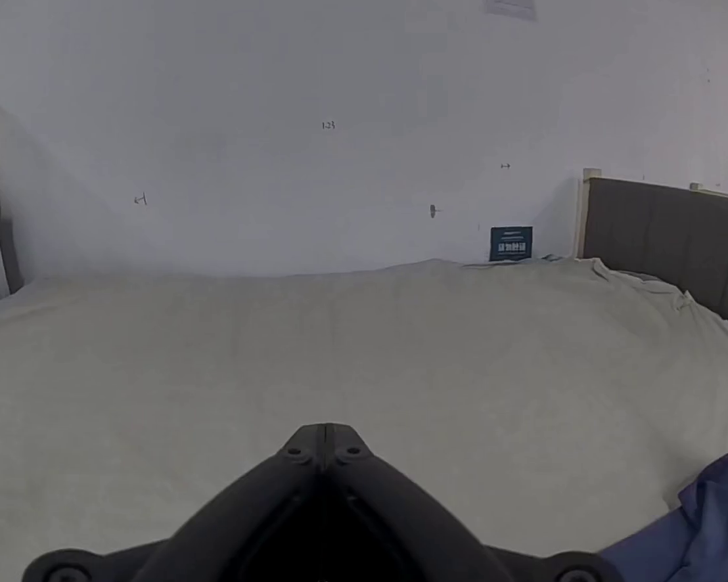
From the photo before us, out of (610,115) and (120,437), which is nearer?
(120,437)

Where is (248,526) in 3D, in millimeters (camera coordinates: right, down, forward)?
(-22, 48, 63)

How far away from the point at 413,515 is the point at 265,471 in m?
0.038

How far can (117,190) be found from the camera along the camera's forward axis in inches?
40.79

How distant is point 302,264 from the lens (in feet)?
3.967

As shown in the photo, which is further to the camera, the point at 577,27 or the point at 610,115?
the point at 610,115

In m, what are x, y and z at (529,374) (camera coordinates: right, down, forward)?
(0.276, 0.139, 0.576)

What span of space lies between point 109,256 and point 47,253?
29.7 centimetres

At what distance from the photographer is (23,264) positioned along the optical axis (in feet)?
3.443

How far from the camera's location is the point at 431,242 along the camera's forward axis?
1.248 m

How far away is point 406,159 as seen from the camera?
45.29 inches

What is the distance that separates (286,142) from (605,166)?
1.237 meters

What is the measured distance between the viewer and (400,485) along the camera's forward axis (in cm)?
8.1

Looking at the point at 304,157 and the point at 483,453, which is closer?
the point at 483,453

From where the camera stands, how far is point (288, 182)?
112.2 centimetres

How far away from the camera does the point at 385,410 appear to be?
0.504 m

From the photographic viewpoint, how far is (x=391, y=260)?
1.247 metres

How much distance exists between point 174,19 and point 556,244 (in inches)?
62.34

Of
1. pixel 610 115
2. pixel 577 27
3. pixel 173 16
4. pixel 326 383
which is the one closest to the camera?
pixel 326 383

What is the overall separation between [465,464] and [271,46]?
1187mm

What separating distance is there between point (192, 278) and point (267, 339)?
1.740 feet

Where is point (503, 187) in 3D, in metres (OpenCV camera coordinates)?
(0.498, -0.355, 1.226)

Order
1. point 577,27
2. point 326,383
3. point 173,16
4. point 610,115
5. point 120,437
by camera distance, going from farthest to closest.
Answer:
point 610,115 → point 577,27 → point 173,16 → point 326,383 → point 120,437
